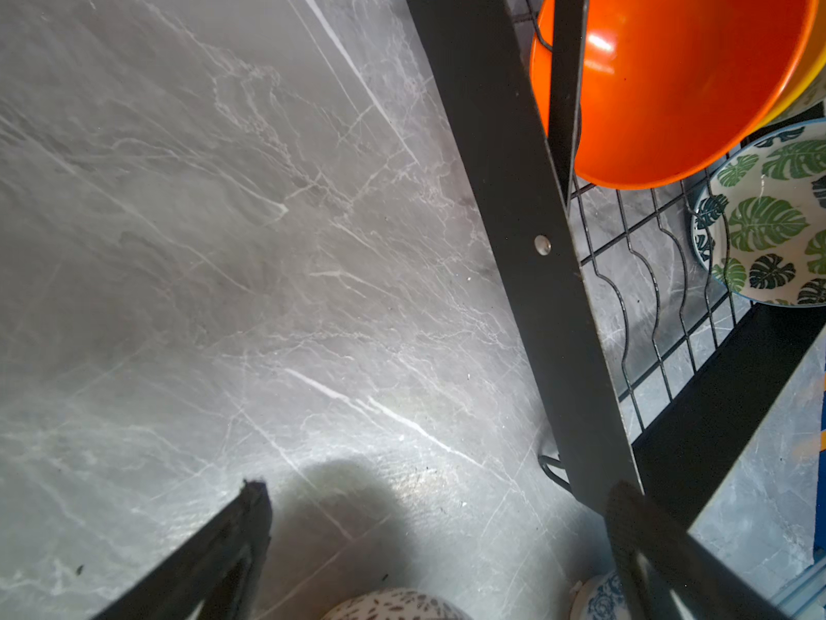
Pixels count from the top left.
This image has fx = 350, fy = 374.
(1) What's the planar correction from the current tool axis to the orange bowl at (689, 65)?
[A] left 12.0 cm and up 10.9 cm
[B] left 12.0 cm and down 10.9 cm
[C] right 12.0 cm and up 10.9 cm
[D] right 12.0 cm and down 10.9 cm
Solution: C
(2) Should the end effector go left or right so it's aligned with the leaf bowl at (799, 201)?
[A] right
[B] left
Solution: A
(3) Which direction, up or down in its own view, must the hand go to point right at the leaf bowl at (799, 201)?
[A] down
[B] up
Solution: B
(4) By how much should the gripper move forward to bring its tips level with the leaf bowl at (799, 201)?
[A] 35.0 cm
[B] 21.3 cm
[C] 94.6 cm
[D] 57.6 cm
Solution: B
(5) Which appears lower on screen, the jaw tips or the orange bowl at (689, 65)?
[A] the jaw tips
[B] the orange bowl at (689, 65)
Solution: A
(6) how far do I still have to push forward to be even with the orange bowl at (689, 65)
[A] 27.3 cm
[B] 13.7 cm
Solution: B
